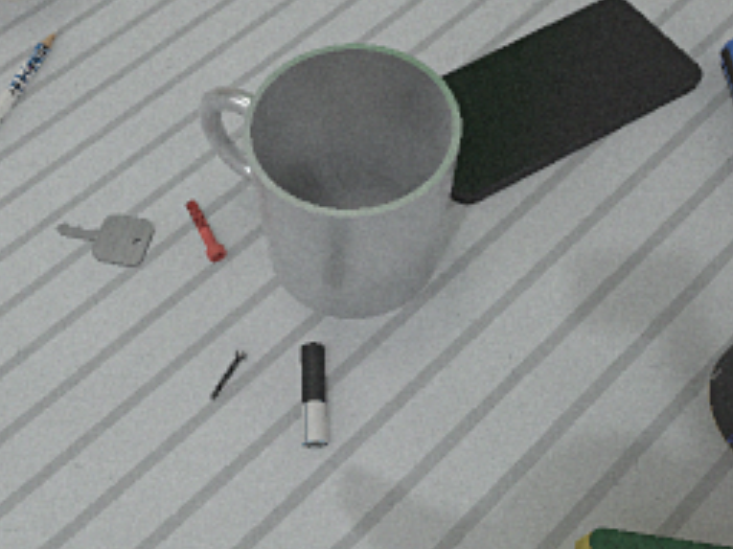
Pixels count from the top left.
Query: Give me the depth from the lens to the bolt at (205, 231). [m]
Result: roughly 0.351 meters
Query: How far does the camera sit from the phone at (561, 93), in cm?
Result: roughly 38.9 centimeters
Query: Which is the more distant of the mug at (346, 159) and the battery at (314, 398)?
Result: the mug
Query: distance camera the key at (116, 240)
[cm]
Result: roughly 35.4 centimeters
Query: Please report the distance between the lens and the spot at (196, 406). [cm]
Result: roughly 31.9 centimeters
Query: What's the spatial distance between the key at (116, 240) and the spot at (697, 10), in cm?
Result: roughly 33.6 centimeters
